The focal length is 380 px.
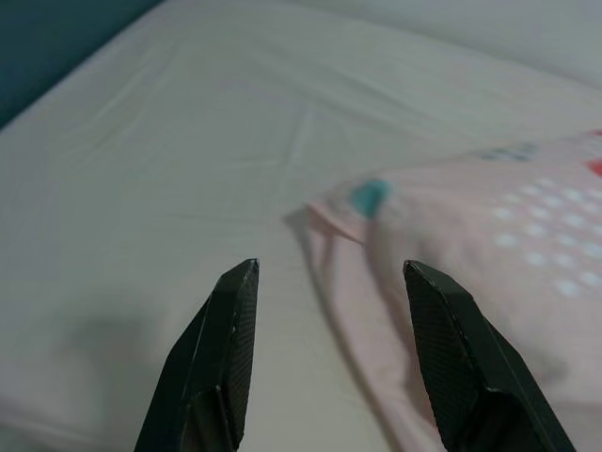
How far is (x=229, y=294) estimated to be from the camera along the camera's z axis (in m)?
0.088

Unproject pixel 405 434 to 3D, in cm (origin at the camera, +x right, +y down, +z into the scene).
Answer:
(8.8, 17.3, 30.8)

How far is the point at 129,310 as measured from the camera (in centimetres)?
39.5

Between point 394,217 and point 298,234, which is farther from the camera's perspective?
point 298,234

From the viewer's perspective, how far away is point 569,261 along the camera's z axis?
28.8 cm

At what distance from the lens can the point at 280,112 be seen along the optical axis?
0.607 meters

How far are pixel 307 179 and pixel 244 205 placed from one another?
0.094 meters

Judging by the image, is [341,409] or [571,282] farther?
[341,409]

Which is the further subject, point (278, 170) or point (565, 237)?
point (278, 170)

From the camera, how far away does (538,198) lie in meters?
0.328

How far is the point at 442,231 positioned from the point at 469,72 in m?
0.611

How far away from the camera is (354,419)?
334mm

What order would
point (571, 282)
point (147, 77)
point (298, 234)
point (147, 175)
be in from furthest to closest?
point (147, 77), point (147, 175), point (298, 234), point (571, 282)

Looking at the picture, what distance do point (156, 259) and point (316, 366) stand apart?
0.215 m

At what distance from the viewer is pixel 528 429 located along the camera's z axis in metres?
0.063

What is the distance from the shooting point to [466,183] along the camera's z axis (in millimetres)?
347

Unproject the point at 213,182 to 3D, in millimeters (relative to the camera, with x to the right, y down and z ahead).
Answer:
(-112, -53, 508)

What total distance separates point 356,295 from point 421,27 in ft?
2.405

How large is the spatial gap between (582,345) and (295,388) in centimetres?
22.7

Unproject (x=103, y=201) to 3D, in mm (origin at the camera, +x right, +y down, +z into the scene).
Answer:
(-245, -25, 481)

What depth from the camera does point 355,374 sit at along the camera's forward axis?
1.165 feet

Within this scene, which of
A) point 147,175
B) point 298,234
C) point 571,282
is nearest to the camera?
point 571,282

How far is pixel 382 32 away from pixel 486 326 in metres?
0.881
